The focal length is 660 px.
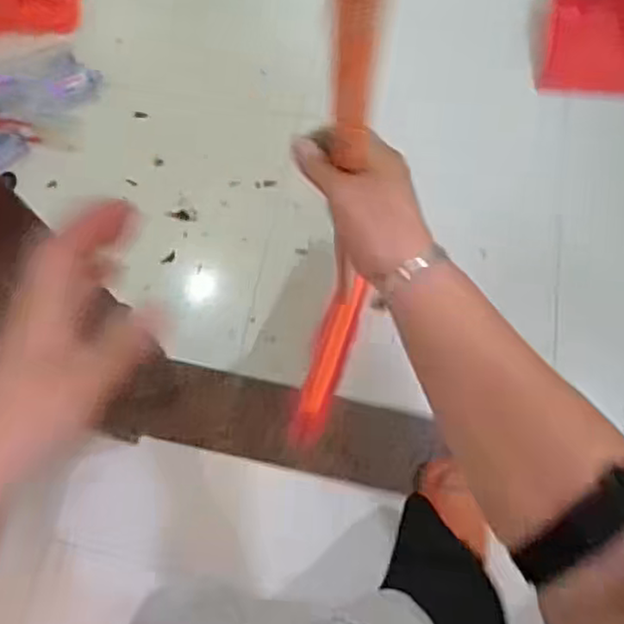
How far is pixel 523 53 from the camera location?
4.590 feet

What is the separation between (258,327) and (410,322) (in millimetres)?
997

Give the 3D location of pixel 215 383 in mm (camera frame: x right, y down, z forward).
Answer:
(-185, 119, 1285)

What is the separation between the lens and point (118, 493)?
1.268 meters

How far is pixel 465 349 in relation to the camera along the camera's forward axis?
0.396m

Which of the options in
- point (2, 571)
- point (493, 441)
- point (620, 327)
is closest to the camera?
point (493, 441)

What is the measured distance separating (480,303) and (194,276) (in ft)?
3.468

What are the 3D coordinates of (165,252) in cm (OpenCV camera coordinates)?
(-31.3, -13.8, 140.1)

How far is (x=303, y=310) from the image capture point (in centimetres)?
137.9

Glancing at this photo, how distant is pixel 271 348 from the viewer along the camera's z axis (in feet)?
4.558

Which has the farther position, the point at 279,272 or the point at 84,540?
the point at 279,272

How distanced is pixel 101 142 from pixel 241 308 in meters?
0.508

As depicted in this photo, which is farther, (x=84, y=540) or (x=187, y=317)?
(x=187, y=317)

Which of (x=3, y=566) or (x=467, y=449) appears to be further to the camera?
(x=3, y=566)

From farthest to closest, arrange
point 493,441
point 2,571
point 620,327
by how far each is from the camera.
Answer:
point 620,327
point 2,571
point 493,441

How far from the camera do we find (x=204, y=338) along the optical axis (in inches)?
54.81

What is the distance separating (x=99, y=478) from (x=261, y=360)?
36.8 centimetres

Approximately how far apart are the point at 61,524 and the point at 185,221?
0.611m

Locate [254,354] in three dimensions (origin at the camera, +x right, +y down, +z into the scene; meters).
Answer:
(-0.120, 0.072, 1.390)

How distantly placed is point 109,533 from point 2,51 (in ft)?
3.758

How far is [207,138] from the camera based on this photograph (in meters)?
1.438

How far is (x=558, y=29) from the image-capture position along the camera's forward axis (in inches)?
58.26

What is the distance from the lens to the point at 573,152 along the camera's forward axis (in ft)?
4.574
